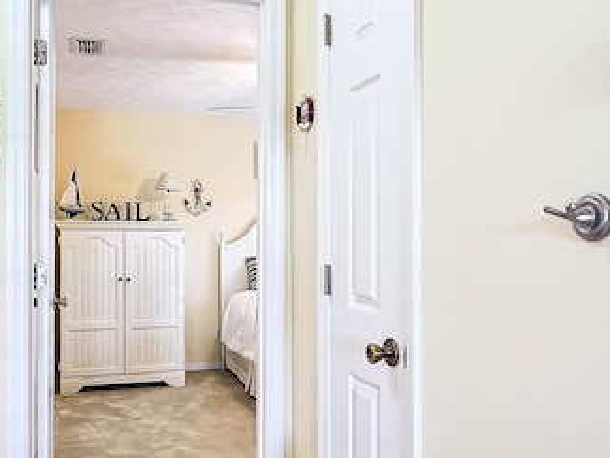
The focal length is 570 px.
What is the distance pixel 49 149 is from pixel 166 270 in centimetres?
278

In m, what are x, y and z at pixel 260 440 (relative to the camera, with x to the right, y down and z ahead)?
(-0.17, 0.76, 2.04)

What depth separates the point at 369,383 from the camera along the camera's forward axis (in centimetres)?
154

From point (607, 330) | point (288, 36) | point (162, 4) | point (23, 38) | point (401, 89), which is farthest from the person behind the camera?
point (162, 4)

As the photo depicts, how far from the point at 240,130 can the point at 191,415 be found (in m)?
2.78

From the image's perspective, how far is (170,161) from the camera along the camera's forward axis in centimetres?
528

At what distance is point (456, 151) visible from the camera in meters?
1.20

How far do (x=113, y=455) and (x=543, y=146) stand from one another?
2968 mm

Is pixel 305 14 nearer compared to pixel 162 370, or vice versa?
pixel 305 14

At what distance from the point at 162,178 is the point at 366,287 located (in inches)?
149

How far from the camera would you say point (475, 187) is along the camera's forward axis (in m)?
1.15

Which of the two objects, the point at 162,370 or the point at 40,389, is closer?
the point at 40,389

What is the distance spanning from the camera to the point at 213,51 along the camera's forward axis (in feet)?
11.8

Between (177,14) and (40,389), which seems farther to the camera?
(177,14)

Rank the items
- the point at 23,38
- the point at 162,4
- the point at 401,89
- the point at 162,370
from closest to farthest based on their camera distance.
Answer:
the point at 401,89 → the point at 23,38 → the point at 162,4 → the point at 162,370

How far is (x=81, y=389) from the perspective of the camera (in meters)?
4.39

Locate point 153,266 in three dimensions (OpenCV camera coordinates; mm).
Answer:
(-1260, 310, 4608)

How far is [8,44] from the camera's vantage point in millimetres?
1714

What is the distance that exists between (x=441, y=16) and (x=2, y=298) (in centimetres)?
146

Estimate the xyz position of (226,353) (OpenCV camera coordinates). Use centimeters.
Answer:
(-74, 114, 521)

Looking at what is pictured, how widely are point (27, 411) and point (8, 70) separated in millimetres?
1074

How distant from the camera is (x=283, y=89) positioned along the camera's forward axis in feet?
6.68

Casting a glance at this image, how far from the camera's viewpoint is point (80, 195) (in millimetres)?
4794
